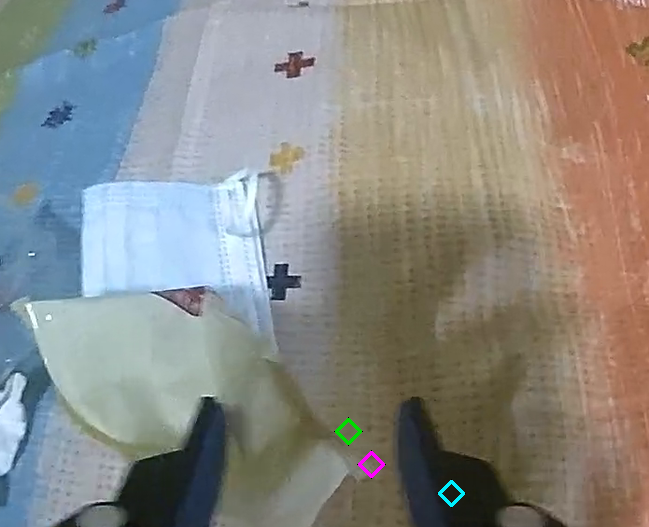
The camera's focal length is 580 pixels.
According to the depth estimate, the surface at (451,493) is 8.3 cm from the camera.
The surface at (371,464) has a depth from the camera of 17.4 cm.
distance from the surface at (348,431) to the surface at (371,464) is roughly 1.4 cm
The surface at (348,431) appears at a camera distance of 18.1 cm.
